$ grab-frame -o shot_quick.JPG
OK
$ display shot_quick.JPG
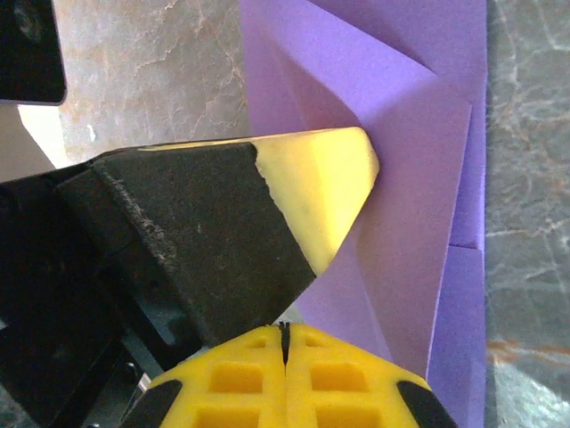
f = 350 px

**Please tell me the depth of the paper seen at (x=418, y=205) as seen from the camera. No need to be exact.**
Approximately 0.10 m

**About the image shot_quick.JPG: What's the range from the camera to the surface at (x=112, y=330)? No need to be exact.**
Approximately 0.09 m

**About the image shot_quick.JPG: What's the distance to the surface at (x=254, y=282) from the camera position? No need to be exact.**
Approximately 0.08 m

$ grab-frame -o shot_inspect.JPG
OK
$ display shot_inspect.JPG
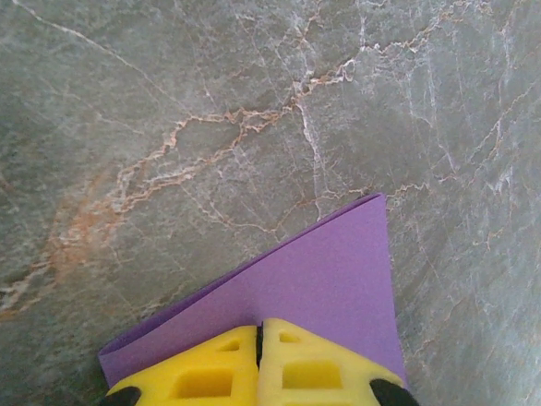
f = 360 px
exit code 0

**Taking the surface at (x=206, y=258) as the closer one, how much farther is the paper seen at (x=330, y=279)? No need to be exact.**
Approximately 0.03 m

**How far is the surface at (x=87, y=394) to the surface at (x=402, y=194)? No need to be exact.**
Approximately 0.11 m

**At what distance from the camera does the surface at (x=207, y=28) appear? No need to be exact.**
Approximately 0.08 m

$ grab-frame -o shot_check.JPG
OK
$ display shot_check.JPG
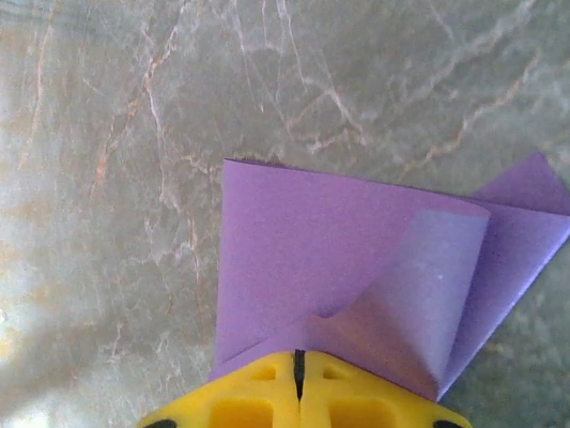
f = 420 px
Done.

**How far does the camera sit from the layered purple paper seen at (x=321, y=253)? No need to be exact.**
Approximately 0.09 m

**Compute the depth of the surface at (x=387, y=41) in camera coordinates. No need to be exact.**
Approximately 0.07 m

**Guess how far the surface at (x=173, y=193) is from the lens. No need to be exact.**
Approximately 0.14 m

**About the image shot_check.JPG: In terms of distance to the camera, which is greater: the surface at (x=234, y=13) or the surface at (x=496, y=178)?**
The surface at (x=234, y=13)

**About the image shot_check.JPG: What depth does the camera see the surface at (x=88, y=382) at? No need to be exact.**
Approximately 0.24 m

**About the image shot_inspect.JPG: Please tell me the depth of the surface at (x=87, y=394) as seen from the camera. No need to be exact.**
Approximately 0.07 m

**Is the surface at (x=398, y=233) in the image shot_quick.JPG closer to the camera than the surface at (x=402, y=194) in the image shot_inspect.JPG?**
Yes

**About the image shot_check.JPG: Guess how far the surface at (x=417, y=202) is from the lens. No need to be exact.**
Approximately 0.07 m

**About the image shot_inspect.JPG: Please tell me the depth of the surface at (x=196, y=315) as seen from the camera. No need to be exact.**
Approximately 0.08 m

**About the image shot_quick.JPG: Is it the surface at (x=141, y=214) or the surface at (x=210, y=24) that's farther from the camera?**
The surface at (x=210, y=24)

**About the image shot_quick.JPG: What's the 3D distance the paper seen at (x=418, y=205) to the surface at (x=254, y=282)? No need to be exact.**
Approximately 0.05 m

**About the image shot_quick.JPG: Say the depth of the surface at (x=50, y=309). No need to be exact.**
Approximately 0.07 m

